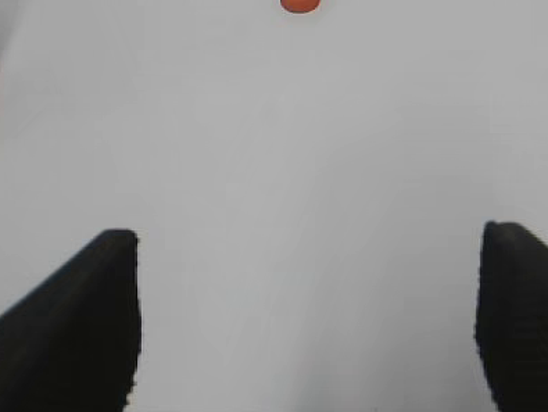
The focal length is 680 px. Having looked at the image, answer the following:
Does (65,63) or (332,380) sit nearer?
(332,380)

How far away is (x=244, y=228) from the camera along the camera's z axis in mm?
400

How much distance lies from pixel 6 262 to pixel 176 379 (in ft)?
0.403

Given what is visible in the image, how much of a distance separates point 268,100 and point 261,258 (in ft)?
0.375

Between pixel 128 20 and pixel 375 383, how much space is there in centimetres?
30.9

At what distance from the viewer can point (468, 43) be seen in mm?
458

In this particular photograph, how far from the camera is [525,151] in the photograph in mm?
410

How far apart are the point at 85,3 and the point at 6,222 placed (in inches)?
7.27

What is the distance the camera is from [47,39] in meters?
0.490

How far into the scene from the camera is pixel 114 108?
45.3 cm

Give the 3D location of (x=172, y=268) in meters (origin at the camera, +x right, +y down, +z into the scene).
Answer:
(-0.056, 0.034, 0.391)

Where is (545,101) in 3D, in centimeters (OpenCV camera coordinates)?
(17.6, -6.7, 42.8)

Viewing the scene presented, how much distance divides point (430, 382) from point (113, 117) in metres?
0.255

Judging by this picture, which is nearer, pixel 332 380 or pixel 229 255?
pixel 332 380

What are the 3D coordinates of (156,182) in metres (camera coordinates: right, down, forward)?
(-0.072, -0.015, 0.421)

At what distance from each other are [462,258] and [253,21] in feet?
0.749

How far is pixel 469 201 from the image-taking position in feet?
1.300

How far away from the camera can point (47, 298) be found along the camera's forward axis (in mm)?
96

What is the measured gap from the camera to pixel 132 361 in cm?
12.0

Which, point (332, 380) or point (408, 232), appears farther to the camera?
point (408, 232)

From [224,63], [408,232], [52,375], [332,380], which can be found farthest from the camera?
[224,63]

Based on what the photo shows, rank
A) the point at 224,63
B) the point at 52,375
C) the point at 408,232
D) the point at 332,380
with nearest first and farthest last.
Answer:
the point at 52,375, the point at 332,380, the point at 408,232, the point at 224,63

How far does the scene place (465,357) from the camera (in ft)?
1.158
